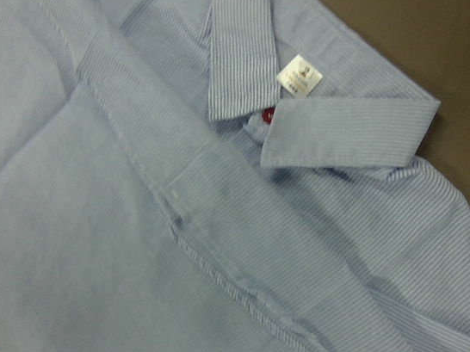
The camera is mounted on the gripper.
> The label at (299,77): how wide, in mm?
I'd put it at 26 millimeters.
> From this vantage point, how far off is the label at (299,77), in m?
Looks like 0.281 meters.
